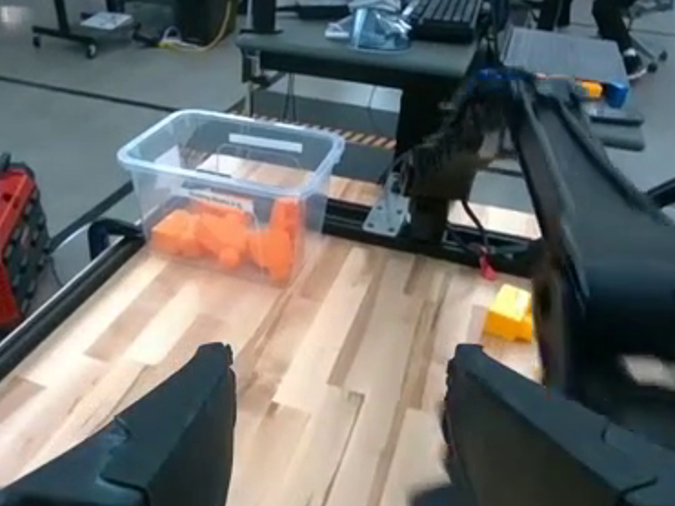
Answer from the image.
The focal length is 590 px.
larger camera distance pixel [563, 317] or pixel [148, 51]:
Pixel [148, 51].
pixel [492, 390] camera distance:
8.7 centimeters.
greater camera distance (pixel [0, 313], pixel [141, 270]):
Pixel [0, 313].
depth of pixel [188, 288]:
73.7 centimeters.
